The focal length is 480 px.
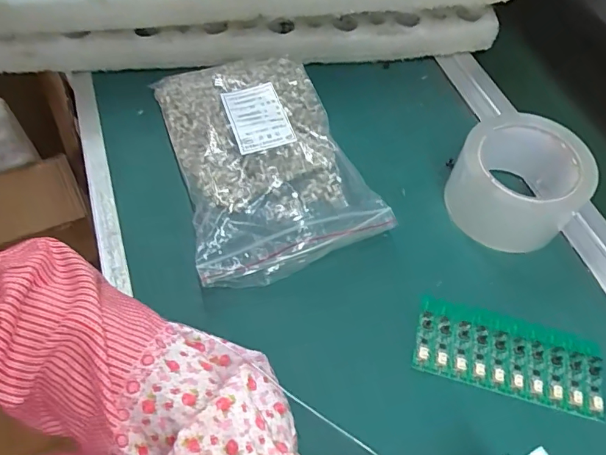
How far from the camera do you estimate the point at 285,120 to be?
0.434 meters

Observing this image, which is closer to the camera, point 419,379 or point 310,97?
point 419,379

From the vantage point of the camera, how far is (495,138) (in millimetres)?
414

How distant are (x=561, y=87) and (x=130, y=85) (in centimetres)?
53.5

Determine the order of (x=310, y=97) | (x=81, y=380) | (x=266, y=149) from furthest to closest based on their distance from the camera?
1. (x=310, y=97)
2. (x=266, y=149)
3. (x=81, y=380)

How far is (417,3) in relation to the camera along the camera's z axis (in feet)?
1.662

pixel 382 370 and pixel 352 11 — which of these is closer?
pixel 382 370

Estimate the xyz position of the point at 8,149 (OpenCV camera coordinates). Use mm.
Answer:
(-487, -129, 796)

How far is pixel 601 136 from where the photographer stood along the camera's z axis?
0.684 m

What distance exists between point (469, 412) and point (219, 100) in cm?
35.2

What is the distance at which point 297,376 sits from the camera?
1.348 ft

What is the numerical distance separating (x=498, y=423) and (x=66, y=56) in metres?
0.534

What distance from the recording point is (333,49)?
0.529m

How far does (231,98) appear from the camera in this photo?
452 mm

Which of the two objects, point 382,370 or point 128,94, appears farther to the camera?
point 128,94

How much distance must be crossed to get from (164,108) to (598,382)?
44.5 centimetres

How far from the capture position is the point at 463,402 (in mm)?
398

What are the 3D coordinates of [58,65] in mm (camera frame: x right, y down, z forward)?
(-253, -168, 498)

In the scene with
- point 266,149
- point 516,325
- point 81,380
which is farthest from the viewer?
point 266,149

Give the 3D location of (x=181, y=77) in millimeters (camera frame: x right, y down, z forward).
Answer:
(-121, -150, 481)

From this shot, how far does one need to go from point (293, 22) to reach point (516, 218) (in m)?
0.307

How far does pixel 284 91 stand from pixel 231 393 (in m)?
0.307

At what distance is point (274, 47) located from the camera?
0.513 meters
